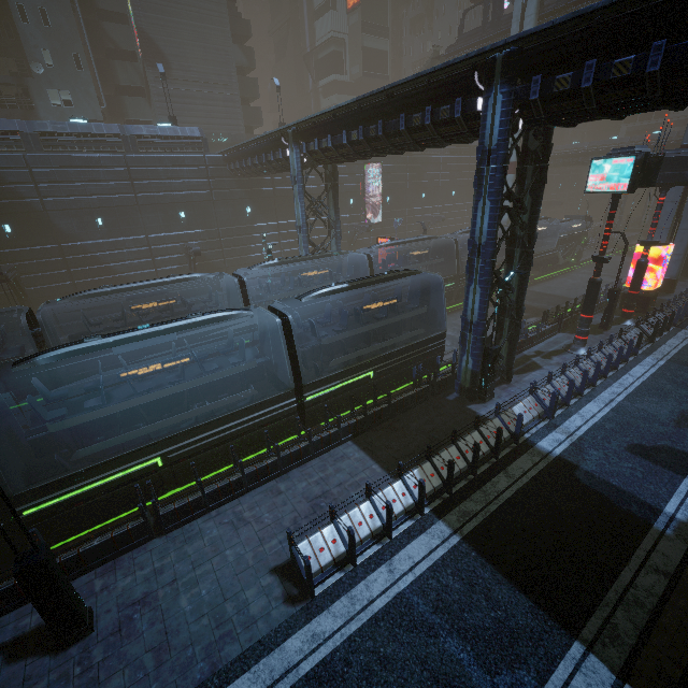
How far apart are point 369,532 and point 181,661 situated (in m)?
4.73

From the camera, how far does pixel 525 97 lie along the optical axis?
32.7 feet

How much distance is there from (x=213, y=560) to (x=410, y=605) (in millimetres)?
5033

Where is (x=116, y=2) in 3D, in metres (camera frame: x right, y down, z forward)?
(-22.14, -33.24, 33.50)

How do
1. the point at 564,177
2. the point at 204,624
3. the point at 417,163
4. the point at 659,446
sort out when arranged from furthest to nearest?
the point at 564,177 → the point at 417,163 → the point at 659,446 → the point at 204,624

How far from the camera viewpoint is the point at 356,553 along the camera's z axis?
28.7 feet

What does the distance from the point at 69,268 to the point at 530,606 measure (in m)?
34.0

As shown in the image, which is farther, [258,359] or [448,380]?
[448,380]

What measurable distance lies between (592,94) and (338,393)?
1183 cm

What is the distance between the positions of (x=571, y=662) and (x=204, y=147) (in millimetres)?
36542

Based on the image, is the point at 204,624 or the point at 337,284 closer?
the point at 204,624

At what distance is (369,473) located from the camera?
1138cm

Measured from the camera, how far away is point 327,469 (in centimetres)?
1166

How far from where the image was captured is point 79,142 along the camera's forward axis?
83.0 feet

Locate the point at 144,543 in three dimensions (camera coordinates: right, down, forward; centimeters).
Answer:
(-548, 548, 946)

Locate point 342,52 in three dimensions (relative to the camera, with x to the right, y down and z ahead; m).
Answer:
(-0.25, -45.13, 53.19)

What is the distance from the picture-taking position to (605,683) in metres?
6.41

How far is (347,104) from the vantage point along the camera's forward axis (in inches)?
612

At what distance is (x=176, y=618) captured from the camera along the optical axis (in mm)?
7742

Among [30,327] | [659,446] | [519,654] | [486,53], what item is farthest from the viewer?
[30,327]

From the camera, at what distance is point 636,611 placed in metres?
7.42

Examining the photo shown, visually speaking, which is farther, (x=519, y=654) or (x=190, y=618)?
(x=190, y=618)

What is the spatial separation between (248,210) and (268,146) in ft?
35.6
